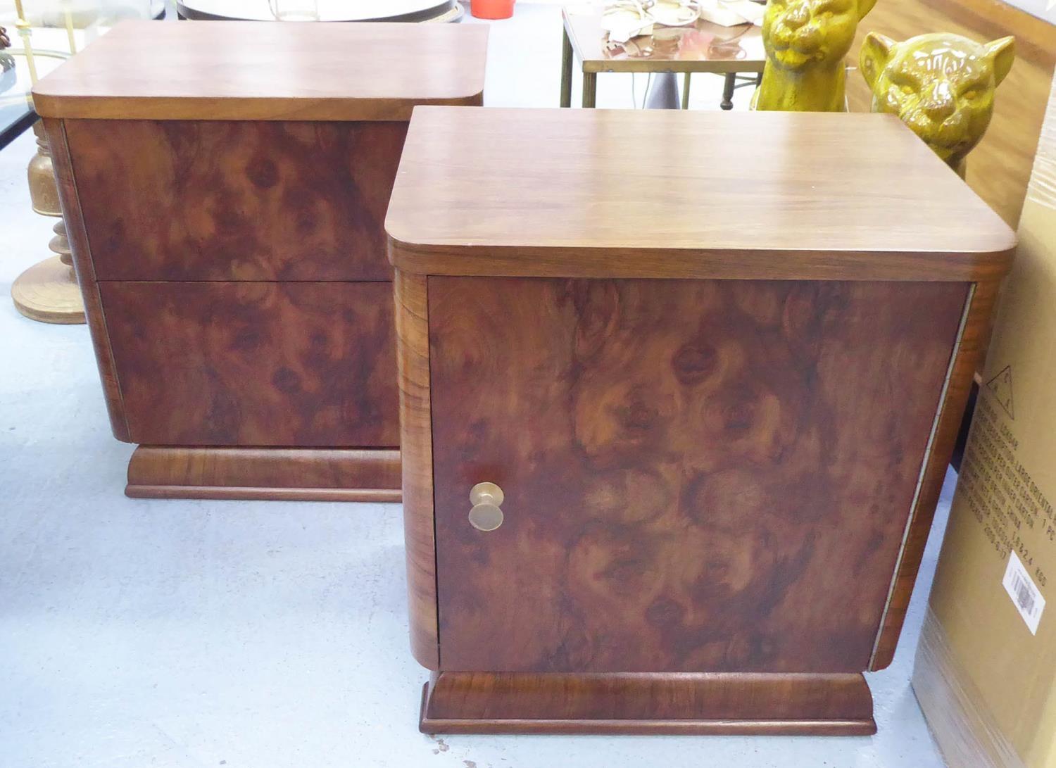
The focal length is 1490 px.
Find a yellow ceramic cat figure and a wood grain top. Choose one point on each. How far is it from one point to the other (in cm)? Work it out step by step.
Yellow ceramic cat figure: pixel (938, 86), depth ~ 155.6 cm
Wood grain top: pixel (681, 196), depth ~ 139.9 cm
Offset in the image plane ~ 31.4 cm
Depth offset = 155.6 - 139.9 = 15.7 cm
Straight-line distance = sqrt(offset in the image plane**2 + depth offset**2) = sqrt(31.4**2 + 15.7**2) = 35.1 cm
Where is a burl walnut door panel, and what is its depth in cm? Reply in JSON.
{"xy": [678, 467], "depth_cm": 143.1}
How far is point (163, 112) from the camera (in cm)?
166.8
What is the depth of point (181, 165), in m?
1.707
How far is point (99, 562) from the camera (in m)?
1.832
